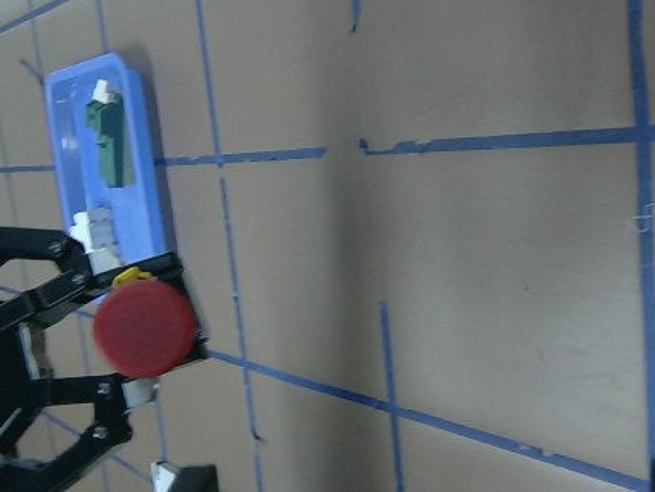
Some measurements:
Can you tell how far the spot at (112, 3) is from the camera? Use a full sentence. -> In this image, the depth of the spot at (112, 3) is roughly 91.7 cm.
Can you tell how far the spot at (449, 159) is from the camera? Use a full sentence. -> In this image, the depth of the spot at (449, 159) is roughly 54.5 cm.
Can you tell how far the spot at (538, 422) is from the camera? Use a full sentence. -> In this image, the depth of the spot at (538, 422) is roughly 52.7 cm.
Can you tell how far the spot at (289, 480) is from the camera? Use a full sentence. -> In this image, the depth of the spot at (289, 480) is roughly 80.8 cm.
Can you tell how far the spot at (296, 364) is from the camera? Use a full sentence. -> In this image, the depth of the spot at (296, 364) is roughly 75.3 cm.
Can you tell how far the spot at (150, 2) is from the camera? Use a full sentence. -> In this image, the depth of the spot at (150, 2) is roughly 84.6 cm.
